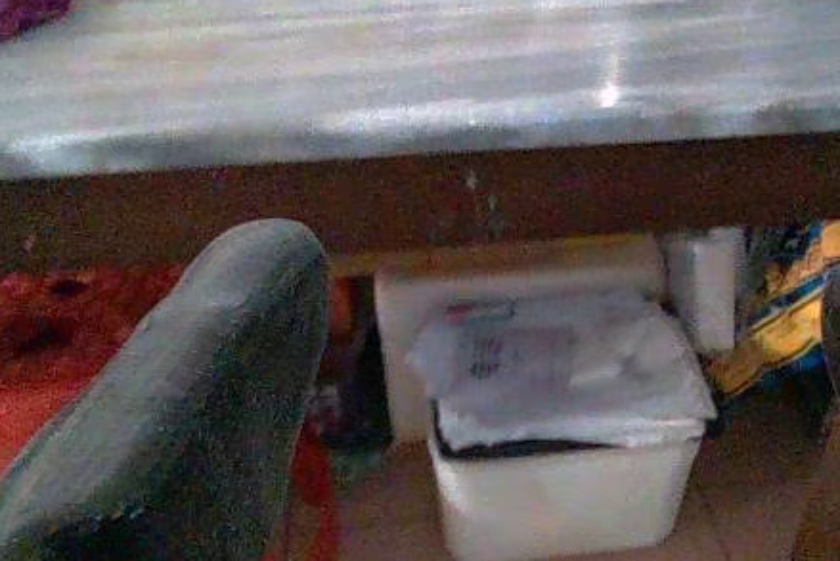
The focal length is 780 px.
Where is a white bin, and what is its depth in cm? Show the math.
Location: (553, 504)
Edge pixels: (441, 500), (678, 505)
Apparent size = √((678 - 441)² + (505 - 500)²) = 237 px
Actual size ≈ 29.7 cm
Distance = focal length · actual size / apparent size = 780 · 29.7 / 237 = 97.7 cm
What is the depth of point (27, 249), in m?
0.413
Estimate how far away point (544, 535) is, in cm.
97.6
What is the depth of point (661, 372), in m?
0.891
